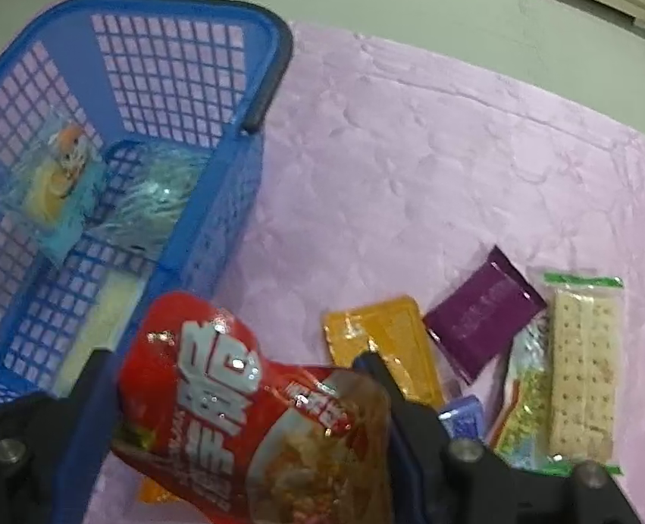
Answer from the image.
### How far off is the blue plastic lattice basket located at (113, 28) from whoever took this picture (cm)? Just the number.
24.3

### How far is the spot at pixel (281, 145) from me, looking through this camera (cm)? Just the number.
31.3

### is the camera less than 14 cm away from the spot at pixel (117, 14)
No.

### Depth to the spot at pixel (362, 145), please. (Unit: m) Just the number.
0.316

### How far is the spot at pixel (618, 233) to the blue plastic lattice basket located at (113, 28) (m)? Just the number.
0.380

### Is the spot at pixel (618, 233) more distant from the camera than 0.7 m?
No.

